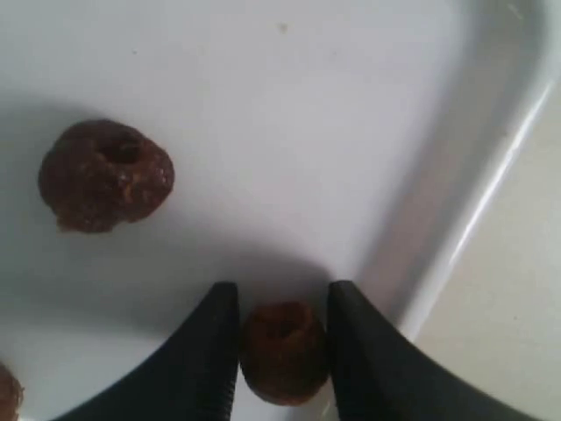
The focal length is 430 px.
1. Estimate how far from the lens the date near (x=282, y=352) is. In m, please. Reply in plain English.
Close to 0.109m.
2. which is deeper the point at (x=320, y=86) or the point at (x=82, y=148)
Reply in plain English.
Probably the point at (x=320, y=86).
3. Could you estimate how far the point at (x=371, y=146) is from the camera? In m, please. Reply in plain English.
The depth is 0.116m.
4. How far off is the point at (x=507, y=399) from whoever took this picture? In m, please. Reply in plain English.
0.146m.
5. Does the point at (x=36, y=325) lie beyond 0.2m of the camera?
nope
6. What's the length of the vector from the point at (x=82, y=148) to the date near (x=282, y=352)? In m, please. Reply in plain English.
Close to 0.067m.
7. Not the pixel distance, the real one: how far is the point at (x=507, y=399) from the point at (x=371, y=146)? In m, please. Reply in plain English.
approx 0.101m
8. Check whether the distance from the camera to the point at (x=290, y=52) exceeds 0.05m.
yep
